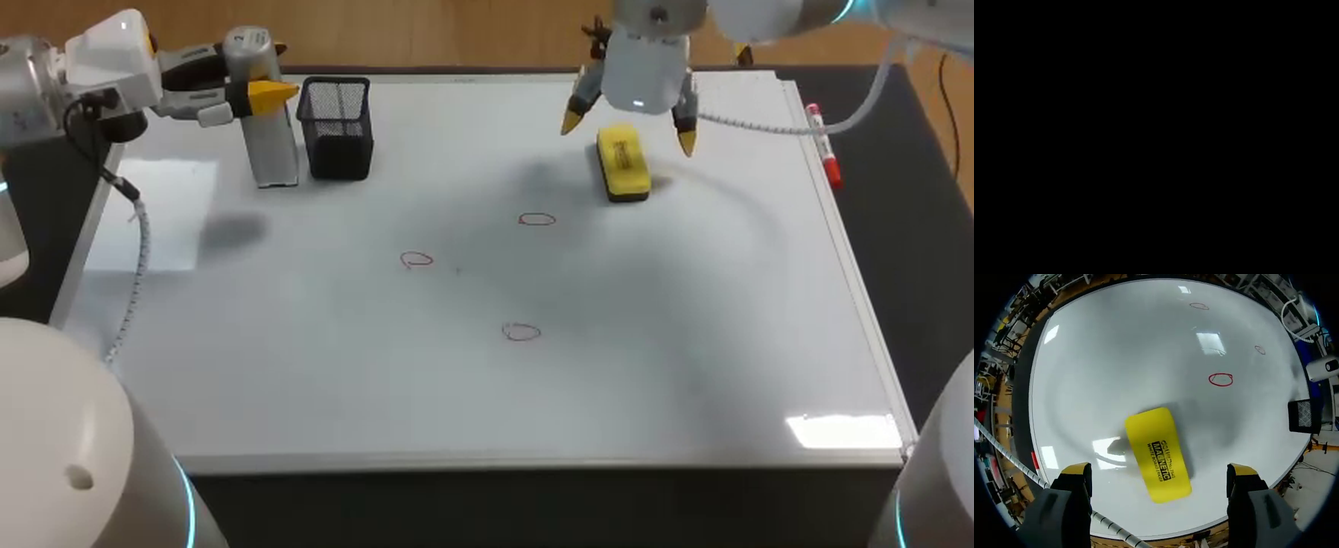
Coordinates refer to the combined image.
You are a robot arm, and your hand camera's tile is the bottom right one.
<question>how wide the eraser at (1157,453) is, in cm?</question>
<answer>4.6 centimeters</answer>
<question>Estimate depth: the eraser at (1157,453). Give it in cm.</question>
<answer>11.6 centimeters</answer>
